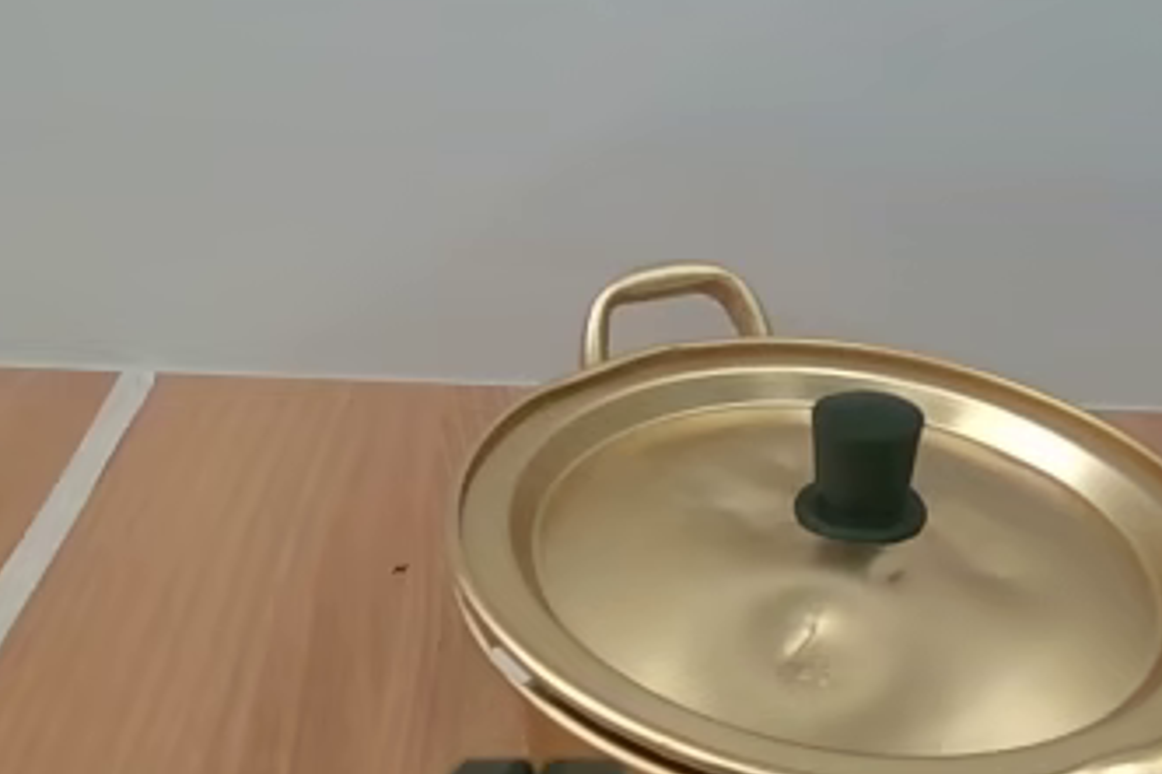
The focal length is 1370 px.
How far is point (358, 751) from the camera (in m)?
0.328
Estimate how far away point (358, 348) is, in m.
0.487
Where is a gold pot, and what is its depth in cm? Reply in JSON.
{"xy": [908, 632], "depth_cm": 26.0}
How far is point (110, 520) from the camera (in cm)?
40.5
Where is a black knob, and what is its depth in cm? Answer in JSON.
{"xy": [859, 499], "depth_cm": 27.9}
